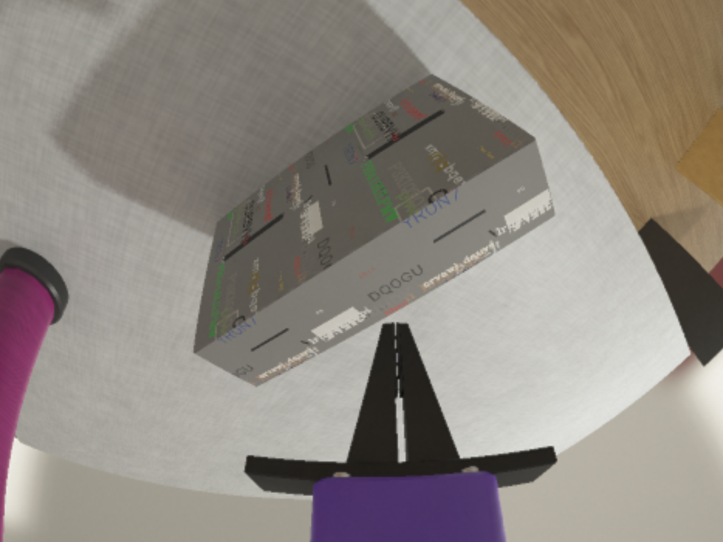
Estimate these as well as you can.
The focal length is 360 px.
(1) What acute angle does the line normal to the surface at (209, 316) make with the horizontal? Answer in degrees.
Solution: 0 deg
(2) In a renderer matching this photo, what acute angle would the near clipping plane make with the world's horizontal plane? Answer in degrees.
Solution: 43 deg
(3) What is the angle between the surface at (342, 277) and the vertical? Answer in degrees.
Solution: 90 deg
